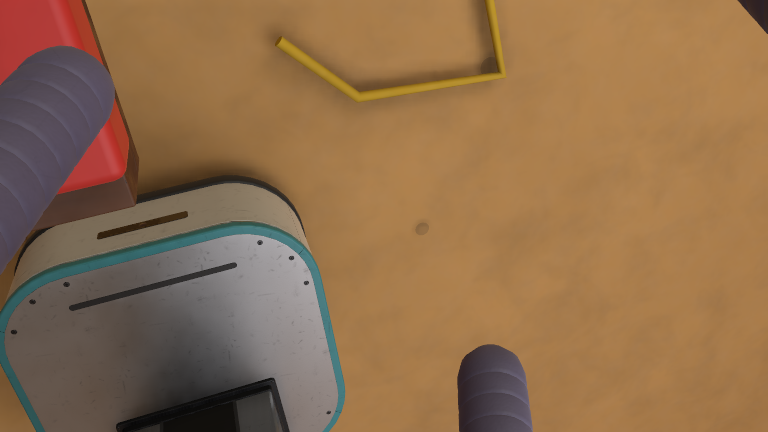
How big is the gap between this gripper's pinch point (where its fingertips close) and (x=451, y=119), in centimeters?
123.0

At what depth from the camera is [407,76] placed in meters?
1.287

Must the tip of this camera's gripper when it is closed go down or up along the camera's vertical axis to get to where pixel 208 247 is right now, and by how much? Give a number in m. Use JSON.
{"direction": "down", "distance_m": 0.062}

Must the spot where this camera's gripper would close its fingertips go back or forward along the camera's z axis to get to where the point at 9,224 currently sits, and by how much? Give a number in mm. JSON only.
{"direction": "back", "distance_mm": 44}

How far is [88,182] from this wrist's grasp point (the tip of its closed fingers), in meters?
0.283

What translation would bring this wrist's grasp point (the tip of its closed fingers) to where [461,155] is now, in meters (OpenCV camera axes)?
(0.149, -0.107, 1.254)

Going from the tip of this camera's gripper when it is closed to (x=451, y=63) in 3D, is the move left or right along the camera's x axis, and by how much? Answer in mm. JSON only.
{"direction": "right", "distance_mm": 120}

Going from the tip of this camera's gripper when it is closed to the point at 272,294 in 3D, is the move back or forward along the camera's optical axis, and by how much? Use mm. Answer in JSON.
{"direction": "forward", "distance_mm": 971}

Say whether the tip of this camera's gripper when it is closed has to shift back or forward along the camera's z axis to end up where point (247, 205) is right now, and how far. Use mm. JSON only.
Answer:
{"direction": "forward", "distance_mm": 977}

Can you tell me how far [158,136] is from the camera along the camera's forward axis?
1208 millimetres

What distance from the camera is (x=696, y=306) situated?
70.34 inches

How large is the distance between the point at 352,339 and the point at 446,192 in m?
0.389

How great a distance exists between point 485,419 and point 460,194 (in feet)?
4.235

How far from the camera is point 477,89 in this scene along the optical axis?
1339mm

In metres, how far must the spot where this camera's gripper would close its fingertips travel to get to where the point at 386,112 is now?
1.181

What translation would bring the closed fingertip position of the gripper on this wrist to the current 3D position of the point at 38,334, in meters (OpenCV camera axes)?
(-0.520, 0.191, 0.889)

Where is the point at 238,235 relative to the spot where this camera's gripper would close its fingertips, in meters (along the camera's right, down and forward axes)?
(-0.227, 0.044, 0.908)

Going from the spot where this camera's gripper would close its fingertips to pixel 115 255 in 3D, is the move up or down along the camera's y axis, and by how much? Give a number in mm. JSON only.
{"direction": "down", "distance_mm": 72}

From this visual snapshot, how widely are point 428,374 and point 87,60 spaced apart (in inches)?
61.81

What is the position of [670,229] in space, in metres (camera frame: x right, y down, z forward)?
(0.678, 0.032, 1.642)
